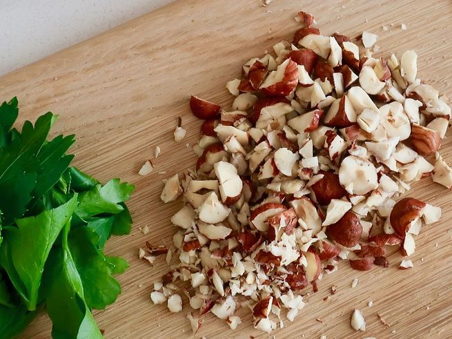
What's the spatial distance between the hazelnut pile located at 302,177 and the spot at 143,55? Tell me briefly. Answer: About 8.3 centimetres.
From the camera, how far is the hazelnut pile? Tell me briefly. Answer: About 35.1 centimetres.
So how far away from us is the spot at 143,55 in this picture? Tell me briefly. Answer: That's 38.1 centimetres.
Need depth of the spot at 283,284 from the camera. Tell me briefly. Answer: Roughly 35.1 centimetres from the viewpoint.
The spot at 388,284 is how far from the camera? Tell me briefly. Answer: Roughly 36.2 centimetres from the viewpoint.
